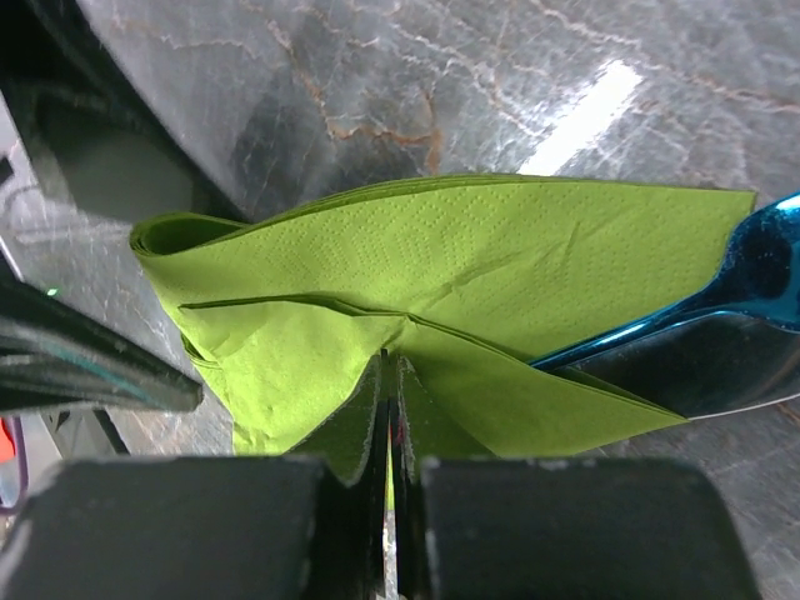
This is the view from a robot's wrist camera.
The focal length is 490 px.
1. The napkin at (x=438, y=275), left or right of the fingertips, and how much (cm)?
Right: 1.3 centimetres
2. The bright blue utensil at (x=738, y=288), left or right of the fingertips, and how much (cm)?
Right: 6.6 centimetres
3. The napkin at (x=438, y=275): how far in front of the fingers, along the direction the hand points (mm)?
9 millimetres
